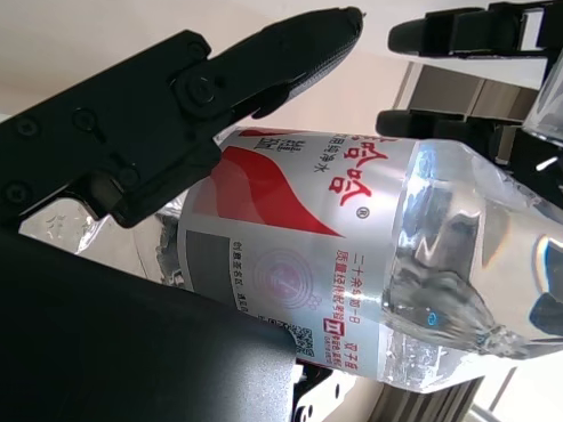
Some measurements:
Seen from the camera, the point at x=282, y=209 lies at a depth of 9.4cm.
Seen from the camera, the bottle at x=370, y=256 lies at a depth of 8.6cm.
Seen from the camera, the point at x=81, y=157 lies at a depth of 7.4cm.
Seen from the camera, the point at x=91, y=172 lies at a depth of 7.5cm.
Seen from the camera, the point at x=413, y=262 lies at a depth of 8.6cm.
